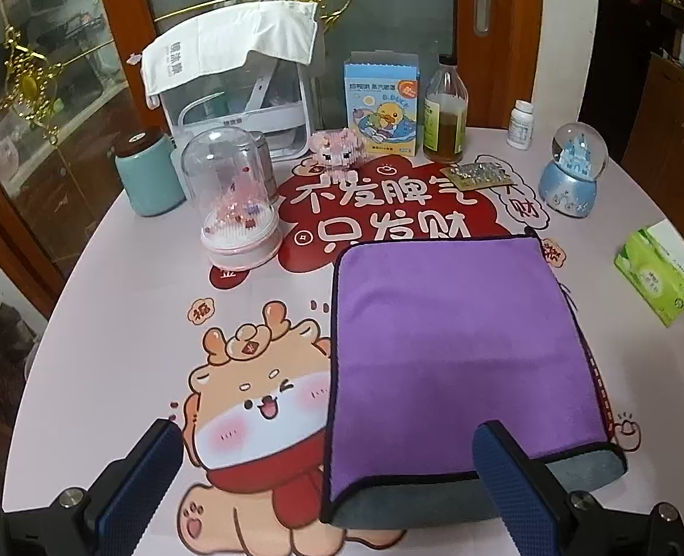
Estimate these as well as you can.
Of pixel (275, 507) and pixel (159, 41), the one nearer the lens is pixel (275, 507).
In this image, the depth of pixel (461, 176) is roughly 0.558m.
Measured from the camera, the farther of pixel (536, 548) and pixel (475, 403) is pixel (475, 403).
The range from the camera to pixel (545, 457) is 0.249m.
